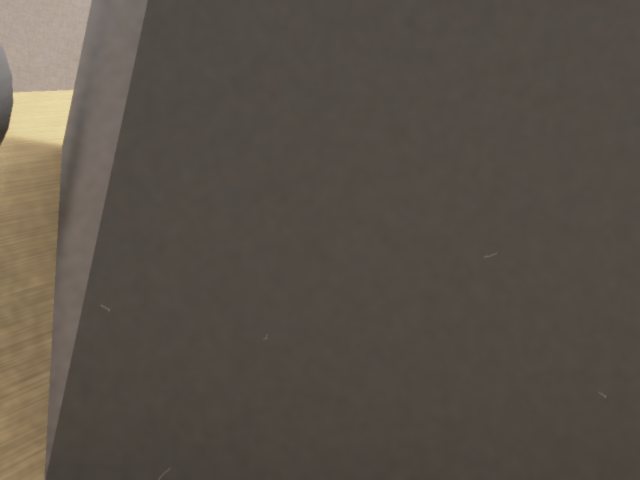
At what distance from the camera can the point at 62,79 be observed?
2681mm

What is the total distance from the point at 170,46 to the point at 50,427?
0.078 meters

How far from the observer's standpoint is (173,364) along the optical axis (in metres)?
0.218

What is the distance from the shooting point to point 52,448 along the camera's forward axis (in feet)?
0.714

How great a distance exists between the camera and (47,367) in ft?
0.893

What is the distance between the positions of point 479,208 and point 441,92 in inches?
0.88

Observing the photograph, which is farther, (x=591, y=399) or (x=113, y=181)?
(x=591, y=399)

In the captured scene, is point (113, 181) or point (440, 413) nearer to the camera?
point (113, 181)

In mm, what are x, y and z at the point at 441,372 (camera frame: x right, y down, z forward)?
(22, 24, 228)

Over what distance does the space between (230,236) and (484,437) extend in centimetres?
6.3

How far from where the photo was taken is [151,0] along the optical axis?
0.656 feet

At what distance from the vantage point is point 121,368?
0.709 feet

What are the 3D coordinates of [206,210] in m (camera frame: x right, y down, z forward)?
(-0.019, -0.005, 0.211)

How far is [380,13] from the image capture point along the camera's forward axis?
20.7cm

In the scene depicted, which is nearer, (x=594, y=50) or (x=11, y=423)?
(x=594, y=50)

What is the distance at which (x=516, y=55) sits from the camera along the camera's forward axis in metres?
0.214

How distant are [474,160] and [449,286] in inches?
0.92

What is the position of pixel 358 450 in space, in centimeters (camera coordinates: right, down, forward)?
(0.7, 3.9, 22.9)

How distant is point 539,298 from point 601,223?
0.018 metres

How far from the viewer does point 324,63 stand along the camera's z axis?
0.208 meters

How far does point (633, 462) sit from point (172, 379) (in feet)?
0.301
